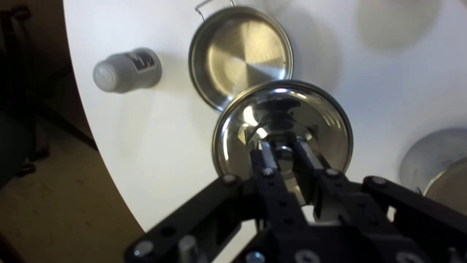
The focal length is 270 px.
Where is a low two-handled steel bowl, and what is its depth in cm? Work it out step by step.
Pixel: (240, 54)
Edges: (189, 67), (279, 24)
Span in the image = √((279 − 189)² + (67 − 24)²) = 100 px
Actual span ≈ 9.4 cm
Depth = focal length × actual span ÷ span in the image = 270 × 9.4 ÷ 100 = 25.4 cm
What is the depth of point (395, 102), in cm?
26.0
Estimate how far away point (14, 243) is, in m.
1.755
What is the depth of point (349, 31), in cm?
24.9
